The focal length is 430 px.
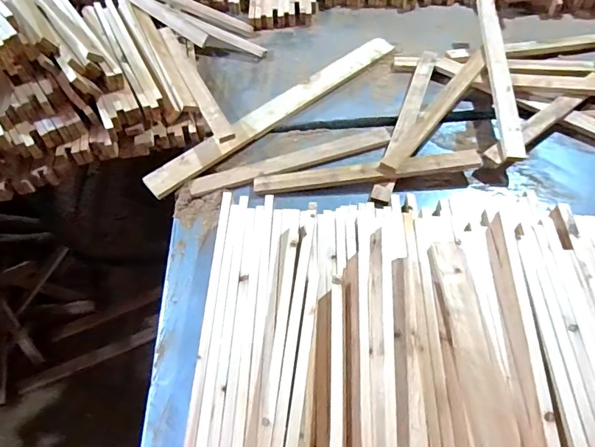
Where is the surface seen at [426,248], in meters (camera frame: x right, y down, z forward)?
(0.227, 0.045, 0.773)

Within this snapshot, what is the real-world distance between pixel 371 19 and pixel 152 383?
114.7 centimetres

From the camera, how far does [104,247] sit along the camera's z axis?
5.261 ft

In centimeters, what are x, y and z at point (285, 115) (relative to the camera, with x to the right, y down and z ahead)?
(-3.1, -26.5, 106.1)

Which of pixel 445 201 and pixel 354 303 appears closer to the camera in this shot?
pixel 354 303

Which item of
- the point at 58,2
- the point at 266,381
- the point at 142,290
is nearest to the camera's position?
the point at 266,381

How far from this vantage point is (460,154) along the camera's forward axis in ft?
3.050

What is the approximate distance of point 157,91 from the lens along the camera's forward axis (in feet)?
3.252

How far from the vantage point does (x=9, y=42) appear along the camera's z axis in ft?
2.809

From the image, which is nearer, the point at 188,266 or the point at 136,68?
the point at 188,266

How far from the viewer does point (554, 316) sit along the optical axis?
2.170 feet

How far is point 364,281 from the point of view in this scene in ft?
2.293

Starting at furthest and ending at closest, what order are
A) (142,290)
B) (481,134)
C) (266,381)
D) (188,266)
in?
(142,290)
(481,134)
(188,266)
(266,381)

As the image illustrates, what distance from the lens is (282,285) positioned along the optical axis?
71.6cm

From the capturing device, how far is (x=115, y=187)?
5.466 ft

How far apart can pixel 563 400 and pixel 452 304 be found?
187 mm

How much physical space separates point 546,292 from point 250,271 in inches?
18.67

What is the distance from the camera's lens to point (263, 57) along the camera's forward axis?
1.214 meters

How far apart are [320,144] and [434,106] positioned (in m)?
0.269

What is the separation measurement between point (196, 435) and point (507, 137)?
2.725 ft

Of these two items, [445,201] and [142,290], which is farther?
[142,290]

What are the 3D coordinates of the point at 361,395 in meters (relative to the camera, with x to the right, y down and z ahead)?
(0.088, 0.235, 0.595)

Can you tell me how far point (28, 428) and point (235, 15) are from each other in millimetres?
1430
